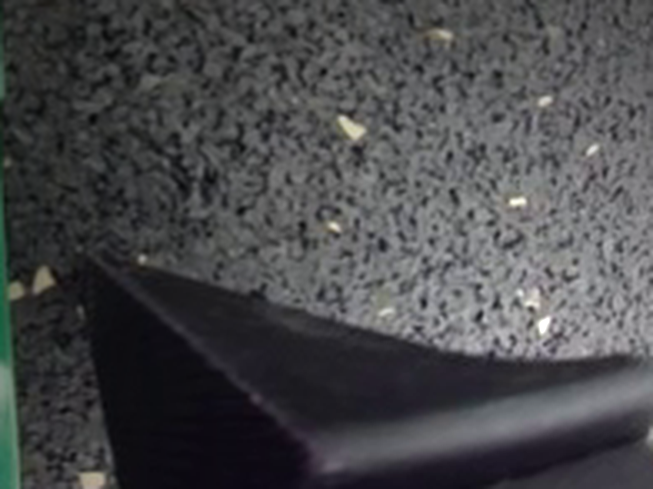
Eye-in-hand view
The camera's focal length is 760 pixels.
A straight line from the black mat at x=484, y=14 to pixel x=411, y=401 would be 0.097 meters long.
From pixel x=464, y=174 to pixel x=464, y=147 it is 0.005 meters.
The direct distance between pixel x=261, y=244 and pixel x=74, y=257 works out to 0.030 meters.
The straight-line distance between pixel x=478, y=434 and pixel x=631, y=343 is 0.124 meters.
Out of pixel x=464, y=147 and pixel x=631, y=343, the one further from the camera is pixel x=631, y=343.
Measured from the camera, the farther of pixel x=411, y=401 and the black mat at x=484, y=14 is the black mat at x=484, y=14.
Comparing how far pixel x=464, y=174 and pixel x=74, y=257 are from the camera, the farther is pixel x=464, y=174.
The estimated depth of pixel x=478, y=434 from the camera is 0.049 meters.
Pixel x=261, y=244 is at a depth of 0.123 meters.
